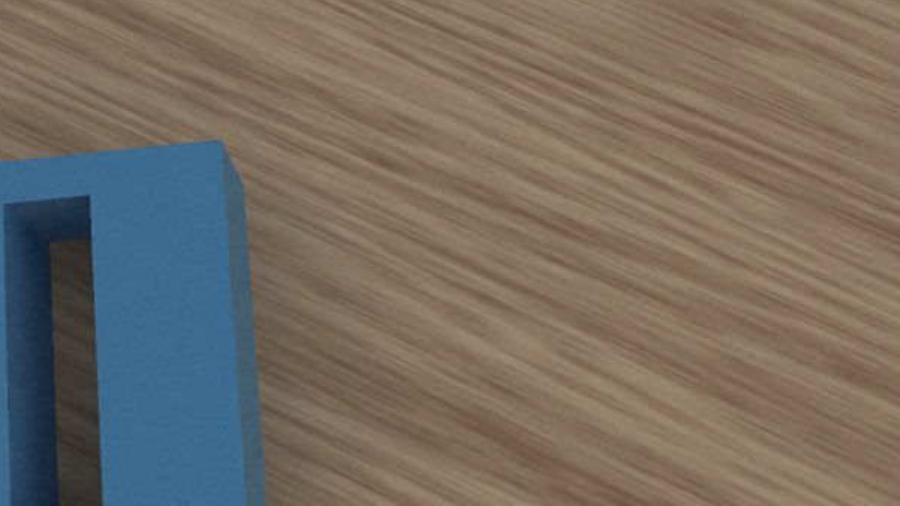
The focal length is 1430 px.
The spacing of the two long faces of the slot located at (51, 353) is 1.5 centimetres.
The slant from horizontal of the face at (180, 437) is 0 degrees.
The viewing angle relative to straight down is 12 degrees.
